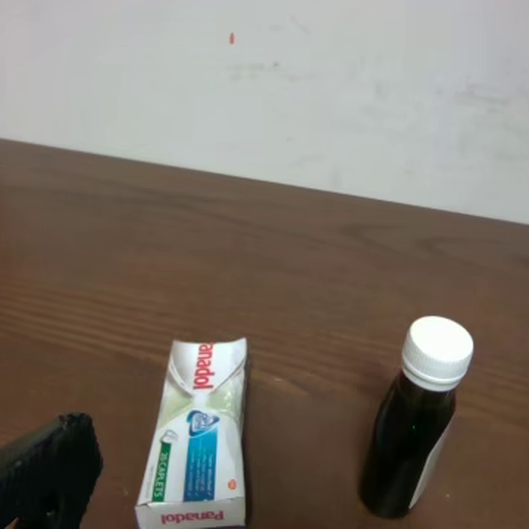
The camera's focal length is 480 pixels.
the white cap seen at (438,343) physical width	1 inch.
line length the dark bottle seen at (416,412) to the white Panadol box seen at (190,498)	4 inches.
